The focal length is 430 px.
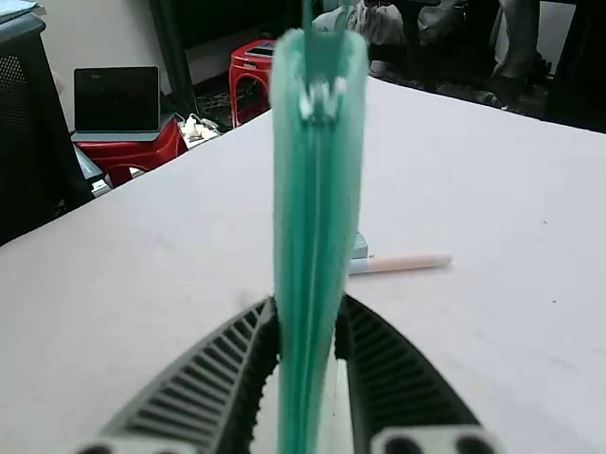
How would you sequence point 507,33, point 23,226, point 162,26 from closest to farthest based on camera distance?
point 23,226, point 507,33, point 162,26

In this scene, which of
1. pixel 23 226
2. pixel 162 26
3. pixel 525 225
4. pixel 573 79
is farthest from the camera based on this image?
pixel 162 26

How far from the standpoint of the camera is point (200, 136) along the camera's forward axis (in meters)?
2.098

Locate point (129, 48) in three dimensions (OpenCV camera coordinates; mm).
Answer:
(-873, -898, 2144)

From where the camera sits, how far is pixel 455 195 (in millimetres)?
451

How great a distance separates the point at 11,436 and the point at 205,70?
242.6 centimetres

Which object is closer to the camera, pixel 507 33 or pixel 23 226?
pixel 23 226

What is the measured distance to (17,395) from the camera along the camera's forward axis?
299 millimetres

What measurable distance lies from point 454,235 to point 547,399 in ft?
0.537

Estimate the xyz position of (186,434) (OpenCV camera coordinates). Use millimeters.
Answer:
(-22, 39, 81)

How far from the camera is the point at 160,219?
0.447 m

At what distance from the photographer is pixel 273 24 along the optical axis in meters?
2.532

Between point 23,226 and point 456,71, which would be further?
point 456,71

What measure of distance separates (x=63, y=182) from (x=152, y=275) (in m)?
0.354

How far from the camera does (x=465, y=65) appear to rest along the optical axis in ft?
5.997

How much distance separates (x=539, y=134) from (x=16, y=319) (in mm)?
597

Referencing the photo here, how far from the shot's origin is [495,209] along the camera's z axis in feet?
1.406

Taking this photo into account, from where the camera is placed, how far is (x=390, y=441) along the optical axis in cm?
7.8

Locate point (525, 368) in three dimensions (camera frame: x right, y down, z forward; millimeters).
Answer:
(151, 95, 292)

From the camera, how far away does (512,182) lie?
0.463m

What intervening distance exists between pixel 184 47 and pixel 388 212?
2.056 meters

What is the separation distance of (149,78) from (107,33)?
100.7cm

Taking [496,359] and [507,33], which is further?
[507,33]
